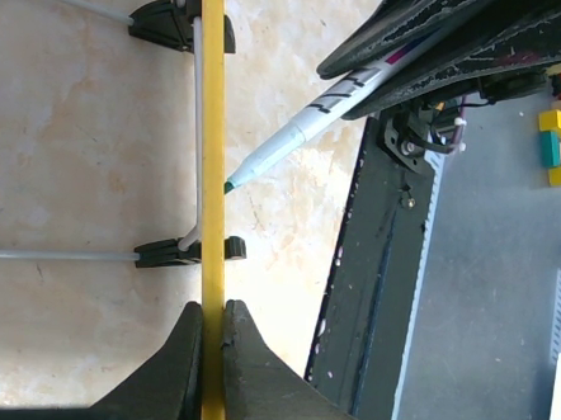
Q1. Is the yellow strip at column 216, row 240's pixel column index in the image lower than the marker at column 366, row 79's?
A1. yes

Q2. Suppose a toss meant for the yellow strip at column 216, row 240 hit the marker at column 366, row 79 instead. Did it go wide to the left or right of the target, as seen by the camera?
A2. right

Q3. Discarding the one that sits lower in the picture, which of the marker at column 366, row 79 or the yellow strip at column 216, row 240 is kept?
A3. the marker

